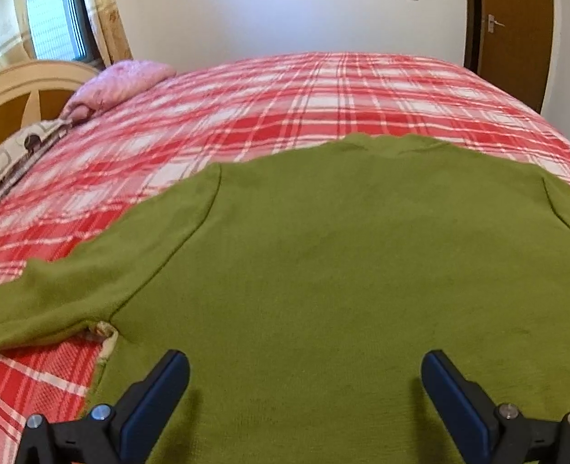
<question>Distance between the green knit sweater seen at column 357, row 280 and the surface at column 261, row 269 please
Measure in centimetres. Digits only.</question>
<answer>5.7</answer>
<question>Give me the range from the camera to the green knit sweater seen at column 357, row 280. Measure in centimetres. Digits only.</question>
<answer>15.1</answer>
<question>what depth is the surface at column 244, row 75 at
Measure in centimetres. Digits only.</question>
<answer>74.1</answer>
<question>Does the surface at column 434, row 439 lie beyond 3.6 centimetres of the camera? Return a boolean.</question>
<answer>True</answer>
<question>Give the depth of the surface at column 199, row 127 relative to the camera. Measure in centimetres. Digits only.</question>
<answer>40.9</answer>
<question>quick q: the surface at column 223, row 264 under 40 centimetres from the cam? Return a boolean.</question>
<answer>True</answer>
